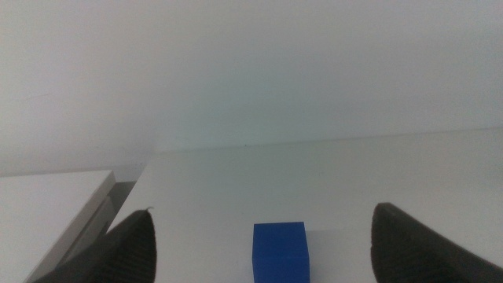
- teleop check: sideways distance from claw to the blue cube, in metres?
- Probably 0.021 metres to the right.
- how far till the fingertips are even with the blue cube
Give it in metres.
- Approx. 0.154 metres.
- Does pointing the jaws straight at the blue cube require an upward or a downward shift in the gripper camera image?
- Direction: down.
